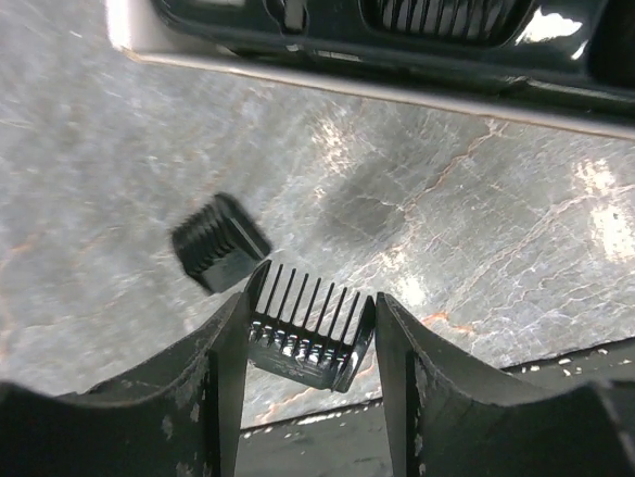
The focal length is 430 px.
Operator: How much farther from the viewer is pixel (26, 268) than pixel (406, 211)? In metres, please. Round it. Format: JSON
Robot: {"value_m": 0.09}
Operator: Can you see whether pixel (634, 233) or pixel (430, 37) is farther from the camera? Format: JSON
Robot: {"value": "pixel (634, 233)"}
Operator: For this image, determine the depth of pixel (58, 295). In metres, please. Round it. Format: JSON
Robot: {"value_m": 0.29}
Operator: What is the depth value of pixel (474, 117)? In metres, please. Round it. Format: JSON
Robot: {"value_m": 0.18}
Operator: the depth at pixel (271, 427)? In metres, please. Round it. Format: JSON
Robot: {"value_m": 0.28}
